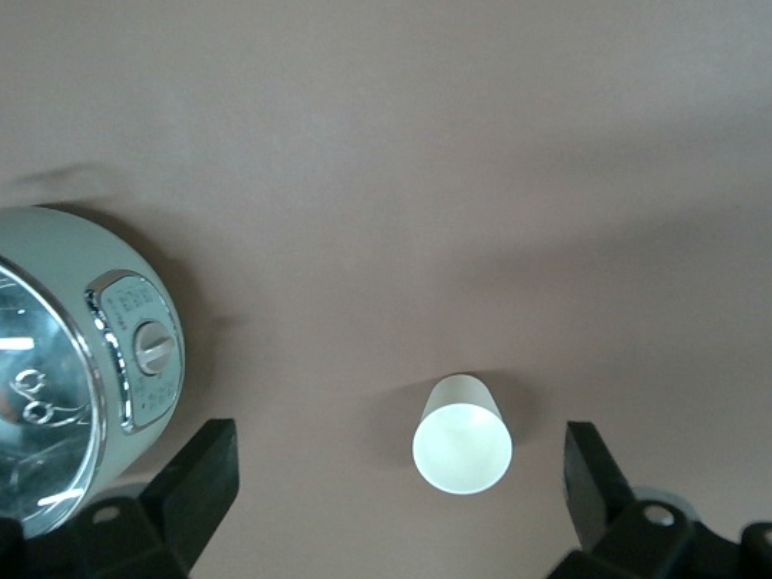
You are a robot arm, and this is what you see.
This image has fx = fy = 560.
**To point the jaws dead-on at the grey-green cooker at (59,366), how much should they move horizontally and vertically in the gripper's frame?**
left: 282 mm, then down: 57 mm

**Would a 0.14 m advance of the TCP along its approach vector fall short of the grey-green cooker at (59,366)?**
yes

